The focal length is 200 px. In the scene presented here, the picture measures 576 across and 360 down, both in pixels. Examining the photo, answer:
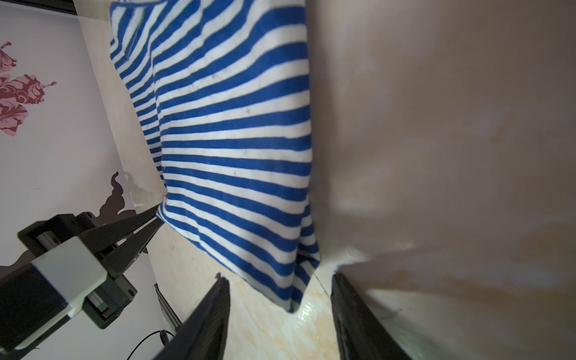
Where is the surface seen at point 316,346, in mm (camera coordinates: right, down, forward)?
(21, 95, 117)

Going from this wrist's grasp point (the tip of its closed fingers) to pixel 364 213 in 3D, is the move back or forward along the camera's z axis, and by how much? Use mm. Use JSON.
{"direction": "back", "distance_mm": 17}

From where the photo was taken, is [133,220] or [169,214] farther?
[133,220]

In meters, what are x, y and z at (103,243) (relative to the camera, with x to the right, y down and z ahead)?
(-0.164, 0.062, 0.185)

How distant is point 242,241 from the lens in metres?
0.100

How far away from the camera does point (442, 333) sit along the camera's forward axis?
6.7 centimetres

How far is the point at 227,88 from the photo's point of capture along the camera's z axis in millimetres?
88

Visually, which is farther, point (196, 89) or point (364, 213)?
point (196, 89)

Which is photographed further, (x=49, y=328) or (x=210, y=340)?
(x=49, y=328)

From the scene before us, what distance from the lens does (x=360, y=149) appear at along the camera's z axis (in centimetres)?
7.3

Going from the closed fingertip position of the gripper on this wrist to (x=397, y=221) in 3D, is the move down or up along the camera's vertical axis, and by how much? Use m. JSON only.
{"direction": "up", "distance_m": 0.034}

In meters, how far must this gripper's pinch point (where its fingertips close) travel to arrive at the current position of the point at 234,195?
0.046

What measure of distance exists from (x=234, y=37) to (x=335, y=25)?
0.037 metres

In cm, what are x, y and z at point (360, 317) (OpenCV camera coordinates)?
(2.6, 4.5, 6.7)

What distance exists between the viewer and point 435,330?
69 mm

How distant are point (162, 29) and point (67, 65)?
629 millimetres

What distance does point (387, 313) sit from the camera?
80mm

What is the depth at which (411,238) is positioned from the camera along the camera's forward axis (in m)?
0.067

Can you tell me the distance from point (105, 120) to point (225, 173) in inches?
25.28

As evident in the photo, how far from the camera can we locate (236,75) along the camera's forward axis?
81 millimetres

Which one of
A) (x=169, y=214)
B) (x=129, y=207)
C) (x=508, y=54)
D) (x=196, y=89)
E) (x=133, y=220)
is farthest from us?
(x=129, y=207)

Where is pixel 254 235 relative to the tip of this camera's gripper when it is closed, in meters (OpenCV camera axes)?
(-0.011, -0.023, 0.000)

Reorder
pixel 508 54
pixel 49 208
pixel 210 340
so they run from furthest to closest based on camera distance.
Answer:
pixel 49 208 > pixel 210 340 > pixel 508 54

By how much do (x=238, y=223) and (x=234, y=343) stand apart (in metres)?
0.191

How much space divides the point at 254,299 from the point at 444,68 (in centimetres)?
17.3

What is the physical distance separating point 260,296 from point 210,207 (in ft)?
0.265

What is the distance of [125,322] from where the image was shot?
55.6 cm
